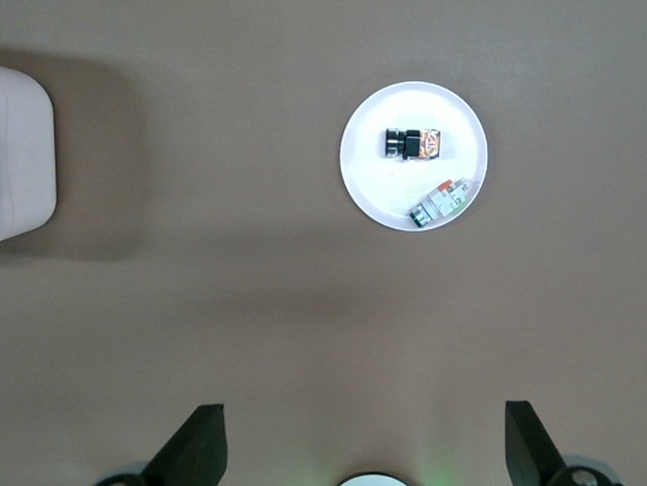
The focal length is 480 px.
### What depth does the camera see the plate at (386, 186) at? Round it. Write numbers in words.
Sixty-one centimetres

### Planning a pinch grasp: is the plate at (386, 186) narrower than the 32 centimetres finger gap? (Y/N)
Y

